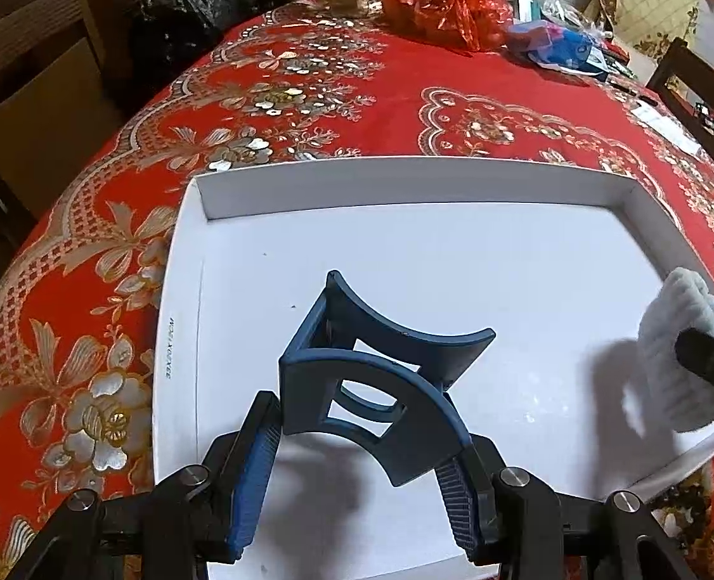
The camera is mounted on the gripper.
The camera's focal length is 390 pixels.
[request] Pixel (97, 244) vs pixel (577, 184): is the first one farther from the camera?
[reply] no
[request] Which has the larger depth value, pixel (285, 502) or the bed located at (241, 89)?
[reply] I can't find the bed in this picture.
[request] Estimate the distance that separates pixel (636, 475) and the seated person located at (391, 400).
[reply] I can't see the seated person here.
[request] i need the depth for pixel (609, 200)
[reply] 10.9 inches
